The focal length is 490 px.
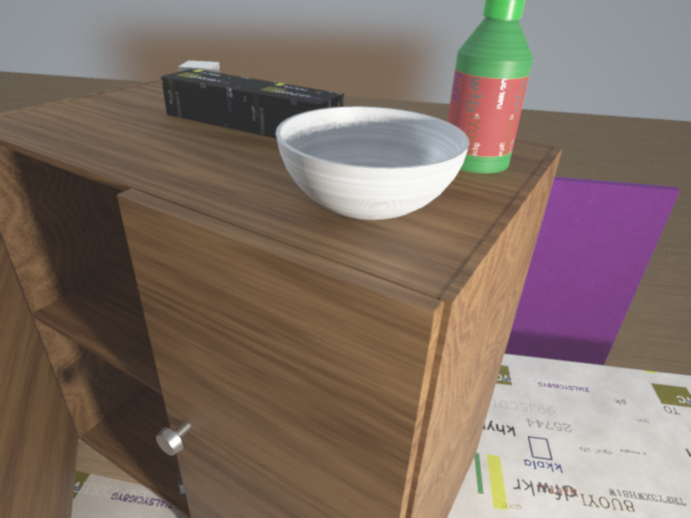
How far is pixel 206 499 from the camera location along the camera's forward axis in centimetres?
54.6

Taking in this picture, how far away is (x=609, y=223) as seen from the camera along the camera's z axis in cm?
115.2

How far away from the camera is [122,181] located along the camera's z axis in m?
0.387

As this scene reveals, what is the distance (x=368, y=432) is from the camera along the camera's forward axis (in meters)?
0.337

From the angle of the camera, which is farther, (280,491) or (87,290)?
(87,290)

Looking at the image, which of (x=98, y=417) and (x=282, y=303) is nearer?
(x=282, y=303)

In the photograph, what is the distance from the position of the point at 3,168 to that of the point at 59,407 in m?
0.330

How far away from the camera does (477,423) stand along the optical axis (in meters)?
0.617

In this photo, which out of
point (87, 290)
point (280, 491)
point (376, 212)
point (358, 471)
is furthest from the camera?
point (87, 290)

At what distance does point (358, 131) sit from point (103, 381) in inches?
23.11

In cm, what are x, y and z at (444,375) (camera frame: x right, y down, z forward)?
(6.3, 7.5, 31.5)

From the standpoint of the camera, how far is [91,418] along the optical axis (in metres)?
0.750

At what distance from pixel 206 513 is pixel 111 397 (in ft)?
0.994

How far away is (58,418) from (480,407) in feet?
1.813

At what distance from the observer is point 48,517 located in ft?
1.834

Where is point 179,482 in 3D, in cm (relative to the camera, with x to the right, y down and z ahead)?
(-22.3, 30.0, 66.1)

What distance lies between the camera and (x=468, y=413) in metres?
0.502

